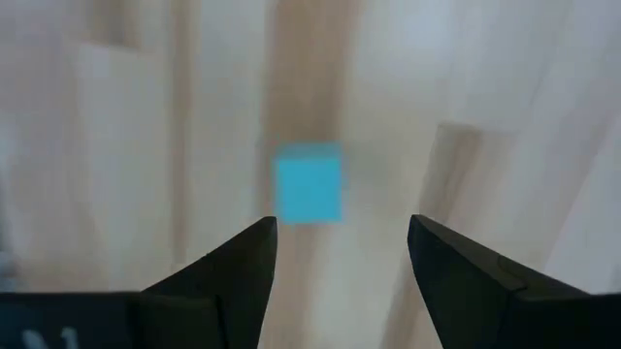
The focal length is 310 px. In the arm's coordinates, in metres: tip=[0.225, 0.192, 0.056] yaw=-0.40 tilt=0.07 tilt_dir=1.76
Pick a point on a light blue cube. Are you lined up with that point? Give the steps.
Light blue cube: pixel (310, 184)
Spot straight below the gripper: (341, 194)
Offset right in the picture: about -0.014 m
Offset up in the picture: about 0.005 m
Picture right, in the arm's axes = (cos(yaw), sin(yaw)) = (cos(-0.40), sin(-0.40)) = (0.921, -0.389)
Picture up, in the arm's axes = (-sin(yaw), cos(yaw)) = (0.389, 0.921)
Move = offset right * picture right + offset up * picture up = -0.014 * (0.921, -0.389) + 0.005 * (0.389, 0.921) = (-0.011, 0.010) m
Target = tip + move = (0.225, 0.192) + (-0.011, 0.010) = (0.214, 0.202) m
Length of the move = sqrt((-0.011)^2 + 0.010^2) = 0.015 m
Lined up (within 0.02 m)? 0.015 < 0.02, so yes
